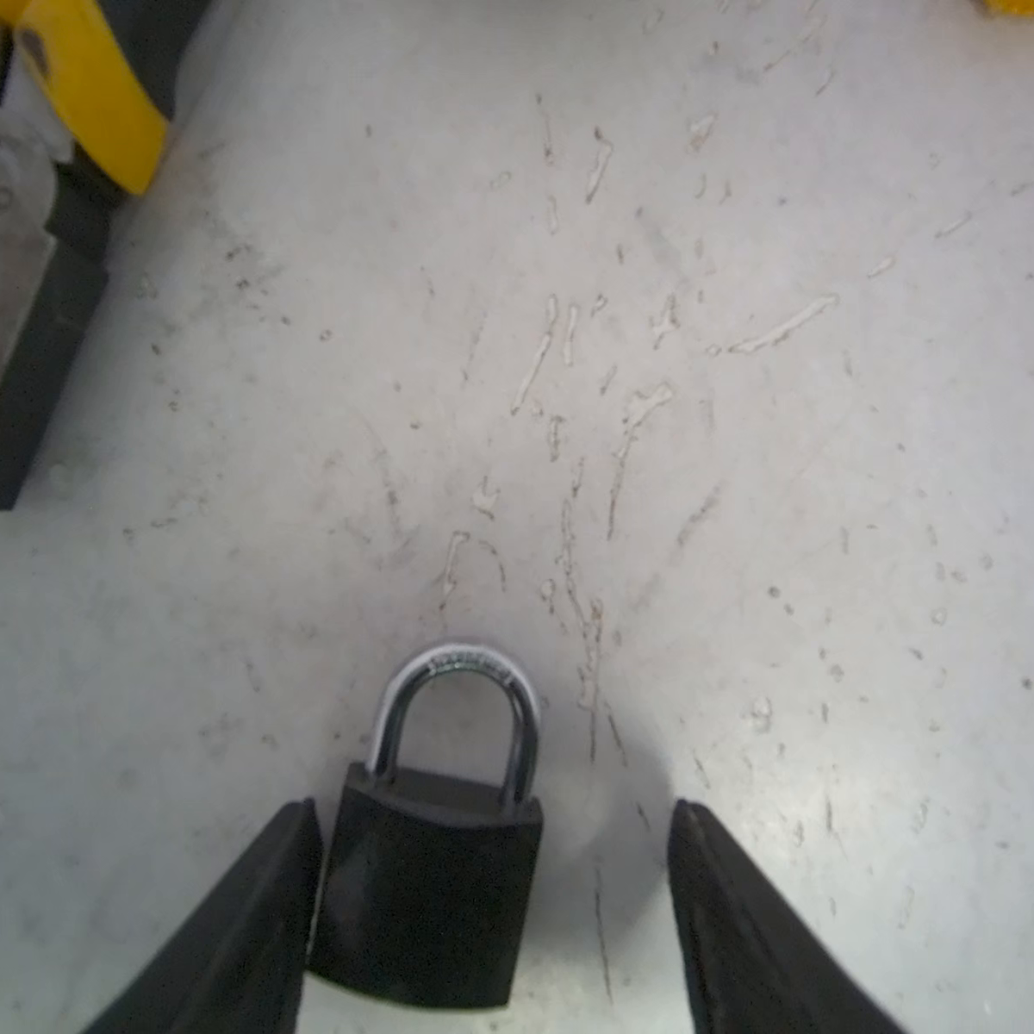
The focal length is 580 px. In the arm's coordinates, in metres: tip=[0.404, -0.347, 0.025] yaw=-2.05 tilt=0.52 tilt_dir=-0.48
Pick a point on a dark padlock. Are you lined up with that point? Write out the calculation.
Dark padlock: pixel (431, 863)
Where the gripper would land: (495, 845)
Offset right in the picture ≈ -0.010 m
Offset up in the picture ≈ 0.002 m
Picture right, in the arm's axes = (cos(yaw), sin(yaw)) = (cos(-2.05), sin(-2.05)) = (-0.461, -0.887)
Picture up, in the arm's axes = (-sin(yaw), cos(yaw)) = (0.887, -0.461)
Move = offset right × picture right + offset up × picture up = -0.010 × (-0.461, -0.887) + 0.002 × (0.887, -0.461) = (0.006, 0.008) m
New position = tip + move = (0.404, -0.347) + (0.006, 0.008) = (0.410, -0.339) m
Distance to move = √(0.006² + 0.008²) = 0.010 m
Lined up (within 0.02 m)? 0.010 < 0.02, so yes
